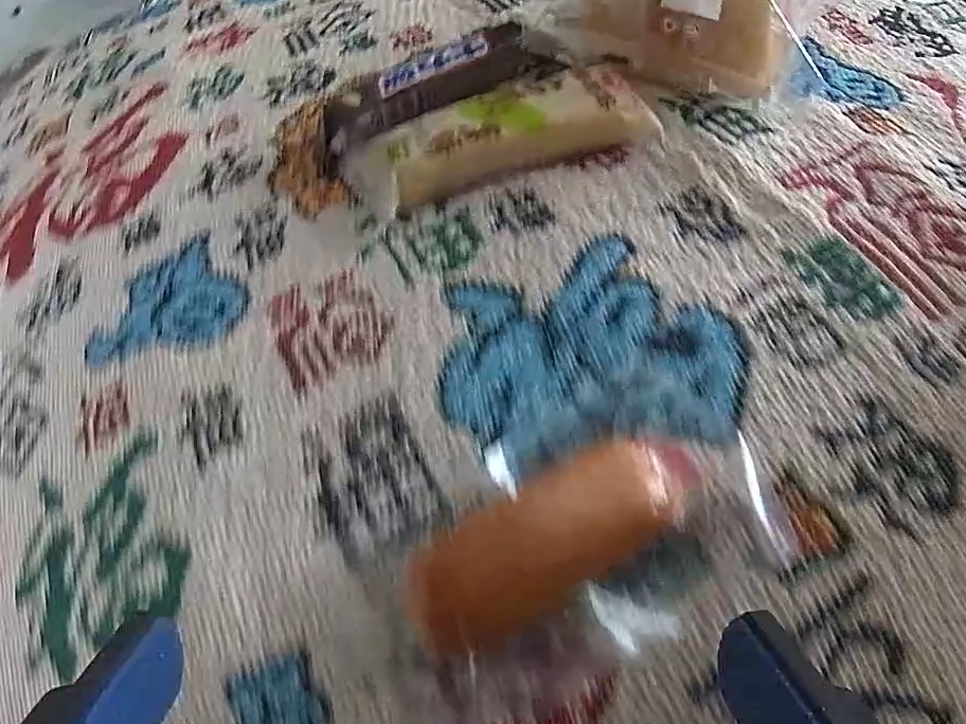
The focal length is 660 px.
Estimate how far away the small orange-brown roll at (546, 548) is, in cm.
13.2
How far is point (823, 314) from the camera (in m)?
0.152
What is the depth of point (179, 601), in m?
0.147
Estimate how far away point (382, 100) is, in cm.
20.8
